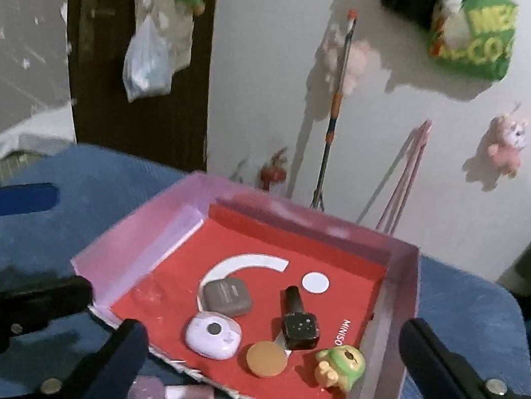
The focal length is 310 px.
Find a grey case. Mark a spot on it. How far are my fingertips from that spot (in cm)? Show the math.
Where the fingertips would meet: pixel (275, 318), depth ~ 12.9 cm
Grey case: pixel (227, 297), depth ~ 31.9 cm
Ahead = object depth - fingertip depth = 31.9 - 12.9 = 19.0 cm
Right of the fingertips ~ -4.9 cm
Down from the fingertips ~ 3.1 cm
Total distance = sqrt(ahead**2 + right**2 + down**2) = sqrt(19.0**2 + (-4.9)**2 + 3.1**2) = 19.9 cm
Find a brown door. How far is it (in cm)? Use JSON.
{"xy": [110, 51], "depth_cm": 81.4}
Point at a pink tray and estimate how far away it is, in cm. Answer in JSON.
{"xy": [141, 246], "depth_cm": 35.5}
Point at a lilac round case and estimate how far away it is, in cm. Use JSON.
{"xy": [214, 335], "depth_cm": 27.2}
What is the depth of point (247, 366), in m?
0.276
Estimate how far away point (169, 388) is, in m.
0.233
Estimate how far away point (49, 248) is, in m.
0.357
